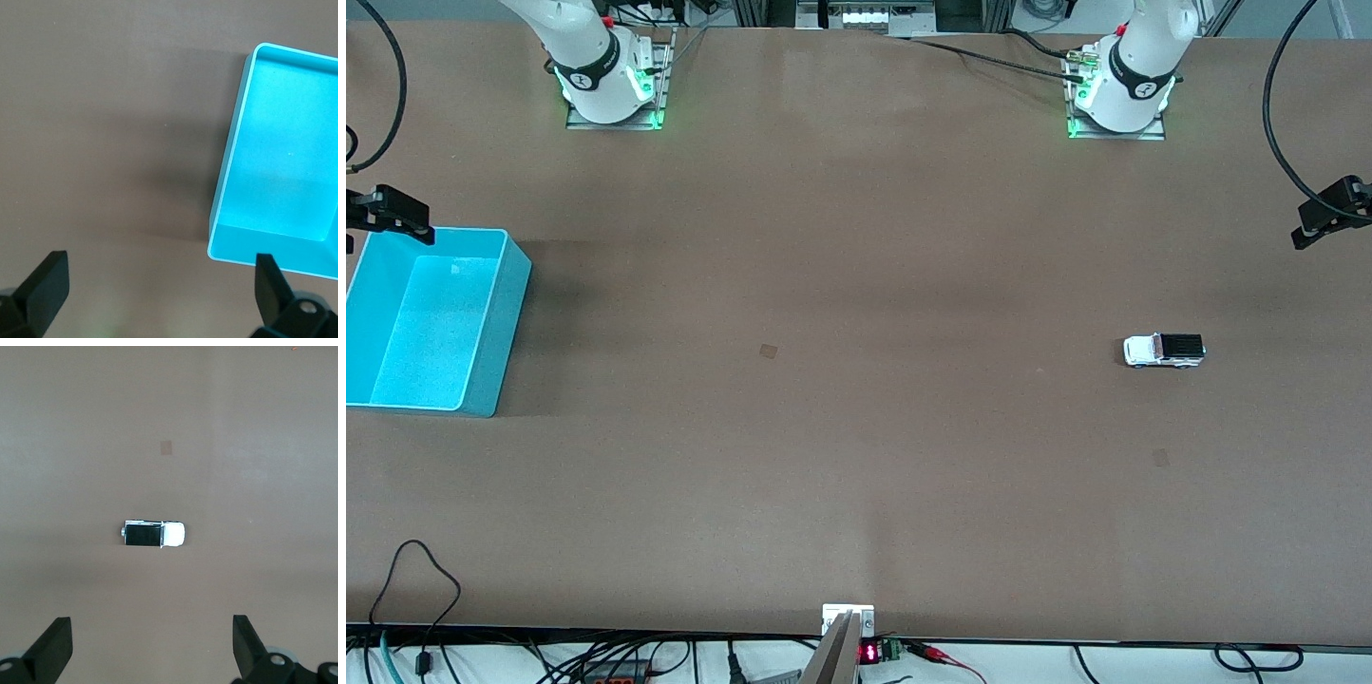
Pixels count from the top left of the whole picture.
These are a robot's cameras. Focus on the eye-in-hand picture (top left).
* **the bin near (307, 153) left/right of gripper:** right
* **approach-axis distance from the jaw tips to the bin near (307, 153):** 15 inches
